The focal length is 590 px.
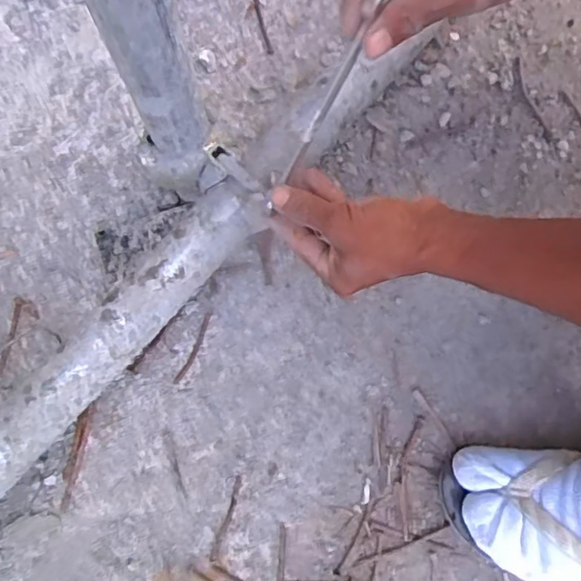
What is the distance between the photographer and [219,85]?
610mm

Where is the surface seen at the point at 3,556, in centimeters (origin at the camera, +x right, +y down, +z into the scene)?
(-24.7, 23.0, 50.5)

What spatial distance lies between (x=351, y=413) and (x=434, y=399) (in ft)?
0.251

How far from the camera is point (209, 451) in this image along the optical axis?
52.6 cm

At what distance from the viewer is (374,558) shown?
0.507 m

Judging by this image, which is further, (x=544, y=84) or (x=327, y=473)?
(x=544, y=84)

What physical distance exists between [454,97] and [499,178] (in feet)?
0.324

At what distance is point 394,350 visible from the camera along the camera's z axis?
54.6 centimetres

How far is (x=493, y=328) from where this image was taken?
1.792ft

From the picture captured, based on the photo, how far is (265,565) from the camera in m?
0.507

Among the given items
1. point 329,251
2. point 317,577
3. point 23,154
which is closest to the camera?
point 329,251

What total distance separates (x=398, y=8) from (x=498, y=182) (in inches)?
12.28

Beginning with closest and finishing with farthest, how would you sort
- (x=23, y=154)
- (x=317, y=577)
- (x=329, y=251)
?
(x=329, y=251) < (x=317, y=577) < (x=23, y=154)

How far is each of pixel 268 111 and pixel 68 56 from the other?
216mm

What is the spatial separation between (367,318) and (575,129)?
0.292m

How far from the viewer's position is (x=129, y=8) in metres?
0.311

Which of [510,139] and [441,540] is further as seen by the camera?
[510,139]

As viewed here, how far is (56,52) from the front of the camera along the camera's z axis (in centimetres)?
61.4

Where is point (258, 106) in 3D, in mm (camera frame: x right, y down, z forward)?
(-32, -188, 603)

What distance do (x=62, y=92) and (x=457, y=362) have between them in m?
0.476

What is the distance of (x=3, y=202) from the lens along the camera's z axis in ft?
1.903

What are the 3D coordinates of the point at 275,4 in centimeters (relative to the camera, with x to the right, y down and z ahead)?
(-1.6, -30.5, 63.3)
